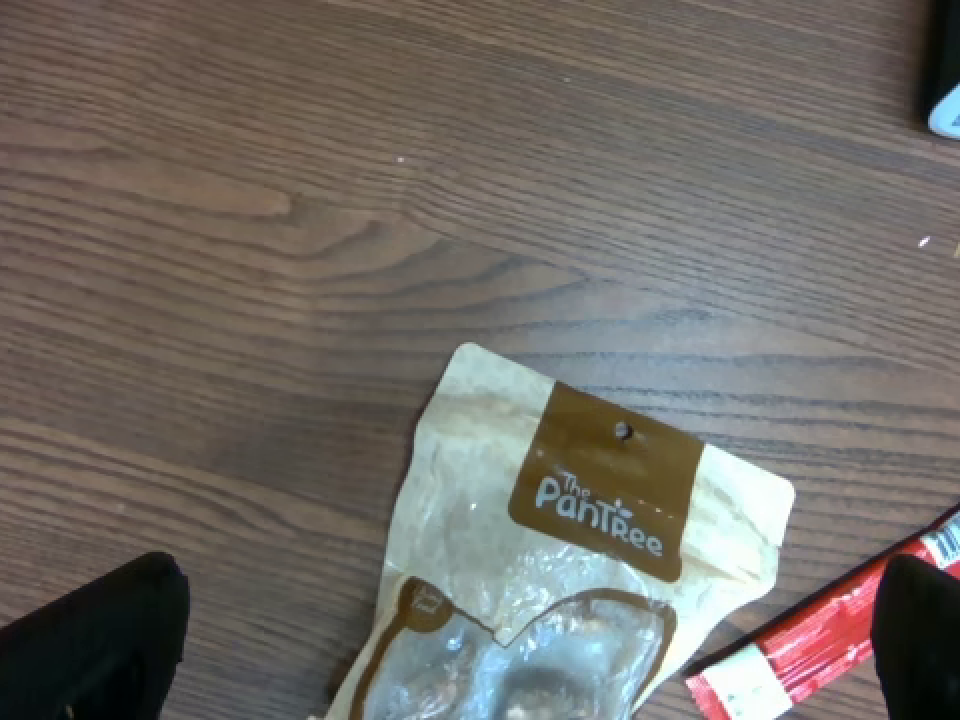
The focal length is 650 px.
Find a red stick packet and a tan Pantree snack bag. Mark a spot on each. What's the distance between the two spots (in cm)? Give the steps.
Red stick packet: at (803, 651), depth ≈ 26.6 cm
Tan Pantree snack bag: at (585, 541), depth ≈ 24.5 cm
Gap across the image ≈ 10.6 cm
Depth gap = 26.6 - 24.5 = 2.1 cm
Distance = √(gap across the image² + depth gap²) = √(10.6² + 2.1²) = 10.8 cm
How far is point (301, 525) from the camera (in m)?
0.27
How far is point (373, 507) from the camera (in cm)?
27.5
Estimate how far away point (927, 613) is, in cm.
7.8
